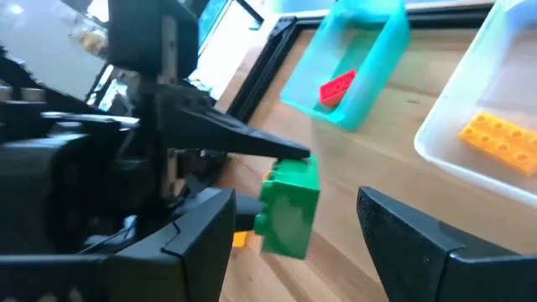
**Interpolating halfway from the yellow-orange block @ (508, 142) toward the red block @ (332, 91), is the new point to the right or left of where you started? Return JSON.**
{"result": "left"}

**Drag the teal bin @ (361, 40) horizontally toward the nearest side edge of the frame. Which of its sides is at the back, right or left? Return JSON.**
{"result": "left"}

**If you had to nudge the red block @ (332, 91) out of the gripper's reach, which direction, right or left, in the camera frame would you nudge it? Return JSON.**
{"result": "right"}

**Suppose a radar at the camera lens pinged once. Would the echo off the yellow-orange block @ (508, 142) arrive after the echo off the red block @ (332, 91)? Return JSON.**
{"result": "no"}

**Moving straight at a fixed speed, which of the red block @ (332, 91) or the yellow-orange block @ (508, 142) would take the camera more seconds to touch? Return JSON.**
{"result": "the red block"}

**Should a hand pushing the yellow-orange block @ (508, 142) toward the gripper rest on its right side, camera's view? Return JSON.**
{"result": "yes"}

